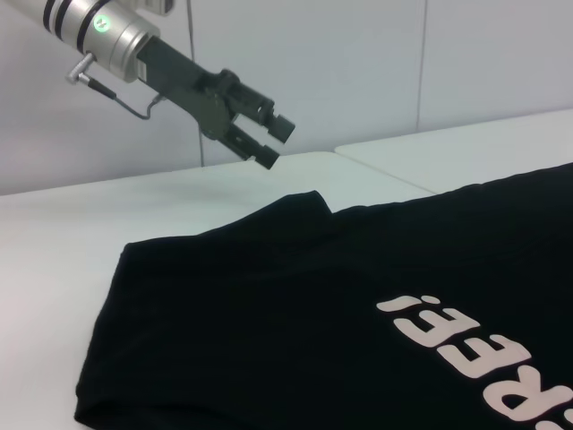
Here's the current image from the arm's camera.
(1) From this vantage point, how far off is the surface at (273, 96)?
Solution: 81.6 centimetres or so.
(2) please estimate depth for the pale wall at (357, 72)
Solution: Somewhere near 86.5 centimetres.
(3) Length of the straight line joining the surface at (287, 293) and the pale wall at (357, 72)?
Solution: ~54.5 centimetres
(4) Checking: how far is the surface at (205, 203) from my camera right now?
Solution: Close to 63.8 centimetres.
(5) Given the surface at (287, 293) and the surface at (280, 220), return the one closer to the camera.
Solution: The closer one is the surface at (287, 293).
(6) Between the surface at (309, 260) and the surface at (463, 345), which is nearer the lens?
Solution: The surface at (463, 345) is nearer.
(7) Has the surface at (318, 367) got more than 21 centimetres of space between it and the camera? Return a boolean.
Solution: True
